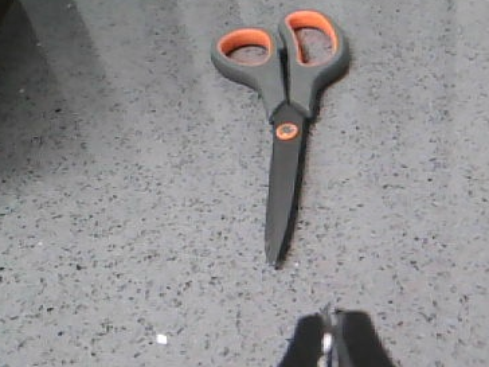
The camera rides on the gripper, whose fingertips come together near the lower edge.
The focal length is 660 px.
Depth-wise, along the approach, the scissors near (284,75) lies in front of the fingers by 267 millimeters.
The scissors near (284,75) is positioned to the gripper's left.
